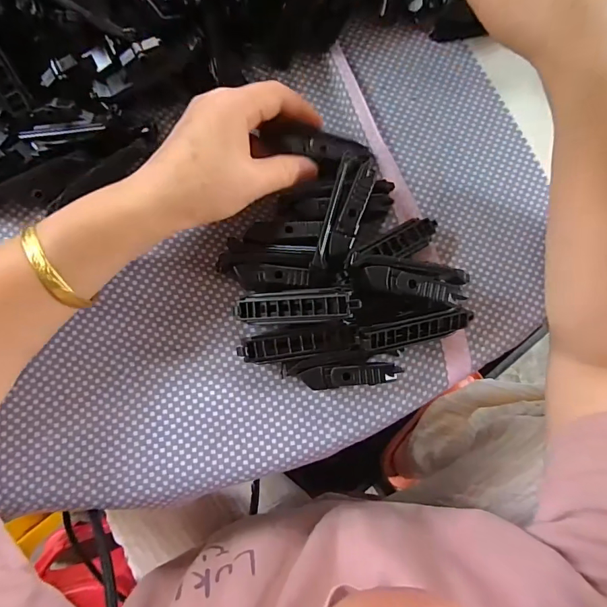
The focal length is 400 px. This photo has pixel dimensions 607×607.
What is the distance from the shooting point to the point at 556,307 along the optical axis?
279 mm

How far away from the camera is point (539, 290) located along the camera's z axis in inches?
11.51

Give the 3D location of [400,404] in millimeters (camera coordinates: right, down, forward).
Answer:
(66, 69, 276)

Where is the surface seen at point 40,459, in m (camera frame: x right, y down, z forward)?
(-0.165, 0.098, 0.252)

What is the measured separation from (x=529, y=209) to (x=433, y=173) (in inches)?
3.03

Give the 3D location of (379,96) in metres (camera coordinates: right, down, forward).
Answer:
(0.058, -0.157, 0.309)

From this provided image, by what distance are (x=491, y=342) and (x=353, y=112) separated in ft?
0.638

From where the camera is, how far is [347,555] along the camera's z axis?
0.268 m

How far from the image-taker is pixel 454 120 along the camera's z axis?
311mm

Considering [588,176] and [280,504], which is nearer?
[588,176]

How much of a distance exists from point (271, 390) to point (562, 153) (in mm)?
235

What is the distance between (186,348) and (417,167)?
0.211m

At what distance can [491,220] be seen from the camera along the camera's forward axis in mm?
300

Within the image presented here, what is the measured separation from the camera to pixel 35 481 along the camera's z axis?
250mm

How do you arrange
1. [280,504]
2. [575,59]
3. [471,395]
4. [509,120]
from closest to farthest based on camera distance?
[575,59] → [509,120] → [280,504] → [471,395]

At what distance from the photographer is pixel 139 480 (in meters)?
0.257

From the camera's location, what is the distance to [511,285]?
11.54 inches

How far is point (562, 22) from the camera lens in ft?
0.722

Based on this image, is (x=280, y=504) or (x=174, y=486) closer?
(x=174, y=486)

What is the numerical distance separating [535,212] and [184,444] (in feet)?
0.985

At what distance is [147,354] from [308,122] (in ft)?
0.605

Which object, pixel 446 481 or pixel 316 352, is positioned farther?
pixel 446 481

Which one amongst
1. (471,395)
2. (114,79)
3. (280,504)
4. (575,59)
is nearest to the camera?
(575,59)
